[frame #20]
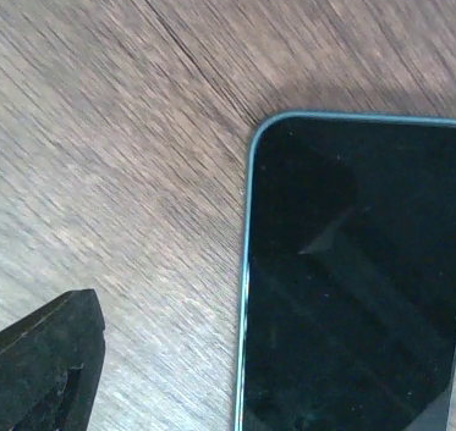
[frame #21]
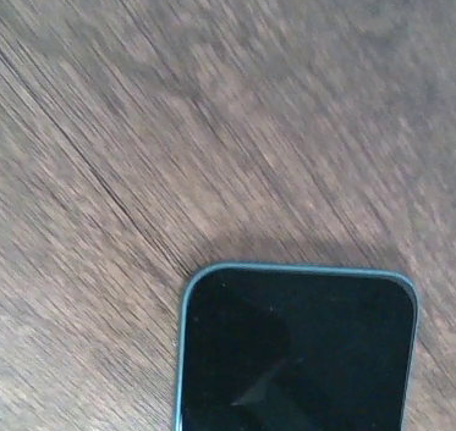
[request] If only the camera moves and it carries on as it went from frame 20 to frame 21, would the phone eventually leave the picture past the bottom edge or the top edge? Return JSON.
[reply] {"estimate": "the bottom edge"}
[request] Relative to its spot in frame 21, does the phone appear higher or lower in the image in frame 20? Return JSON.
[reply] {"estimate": "higher"}
